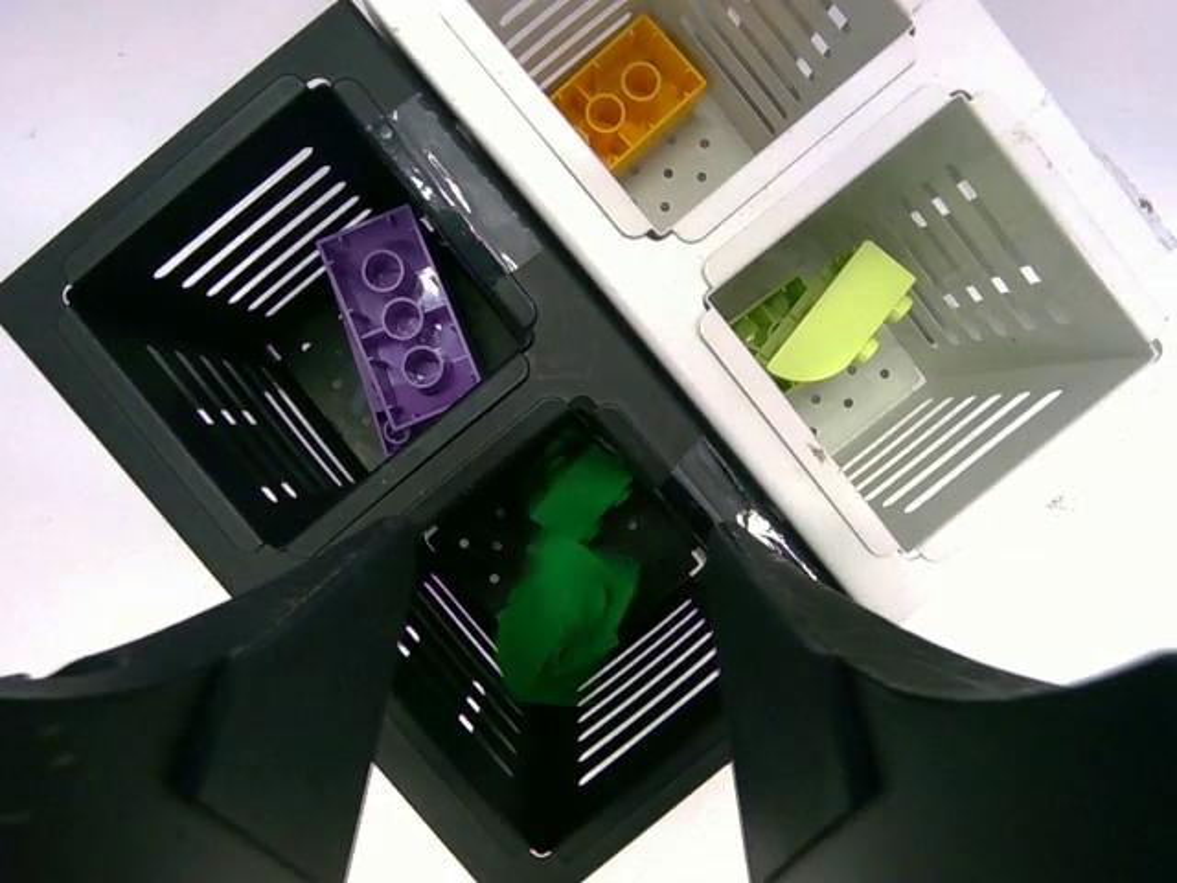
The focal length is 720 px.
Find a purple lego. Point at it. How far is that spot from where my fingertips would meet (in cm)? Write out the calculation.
Where the fingertips would meet: at (554, 534), depth ≈ 14.9 cm
Purple lego: at (414, 359), depth ≈ 22.7 cm
Forward = object depth − fingertip depth = 22.7 − 14.9 = 7.8 cm
Right of the fingertips ≈ -4.7 cm
Down from the fingertips ≈ -4.6 cm
Straight-line distance = √(forward² + right² + down²) = √(7.8² + (-4.7)² + (-4.6)²) = 10.2 cm
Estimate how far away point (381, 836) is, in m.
0.293
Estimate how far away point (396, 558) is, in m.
0.141
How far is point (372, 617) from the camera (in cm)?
12.5
